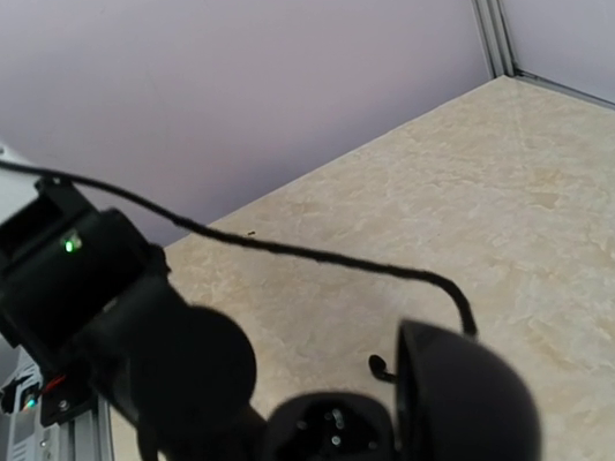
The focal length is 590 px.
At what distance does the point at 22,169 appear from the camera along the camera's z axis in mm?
309

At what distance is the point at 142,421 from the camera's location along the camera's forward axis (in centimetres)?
22.8

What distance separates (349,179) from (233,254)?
0.189 metres

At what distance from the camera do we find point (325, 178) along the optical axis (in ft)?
2.739

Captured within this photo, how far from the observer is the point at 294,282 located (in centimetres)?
64.9

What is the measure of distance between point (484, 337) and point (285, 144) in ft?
1.656

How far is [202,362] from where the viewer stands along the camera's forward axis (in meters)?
0.242

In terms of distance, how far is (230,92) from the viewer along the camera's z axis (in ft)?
2.740

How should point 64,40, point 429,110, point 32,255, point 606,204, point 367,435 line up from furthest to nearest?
point 429,110 → point 64,40 → point 606,204 → point 32,255 → point 367,435

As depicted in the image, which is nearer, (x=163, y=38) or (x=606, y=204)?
(x=606, y=204)

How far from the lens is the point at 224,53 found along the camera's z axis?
2.657ft

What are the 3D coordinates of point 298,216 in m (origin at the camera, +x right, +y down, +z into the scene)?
(-0.012, -0.019, 0.771)

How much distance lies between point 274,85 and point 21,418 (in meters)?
0.563

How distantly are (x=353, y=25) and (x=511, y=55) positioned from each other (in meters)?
0.284

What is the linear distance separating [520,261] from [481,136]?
27.9cm

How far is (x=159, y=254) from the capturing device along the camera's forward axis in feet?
1.065

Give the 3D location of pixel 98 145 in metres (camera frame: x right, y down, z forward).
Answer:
(-0.294, -0.120, 0.802)

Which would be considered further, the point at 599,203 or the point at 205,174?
the point at 205,174

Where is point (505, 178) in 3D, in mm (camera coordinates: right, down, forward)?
(231, -62, 665)

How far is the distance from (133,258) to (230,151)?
0.576 meters

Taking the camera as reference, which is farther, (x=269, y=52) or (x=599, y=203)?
(x=269, y=52)

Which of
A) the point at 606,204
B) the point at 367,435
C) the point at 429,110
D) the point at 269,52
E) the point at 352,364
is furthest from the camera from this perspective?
the point at 429,110

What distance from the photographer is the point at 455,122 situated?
0.831 metres
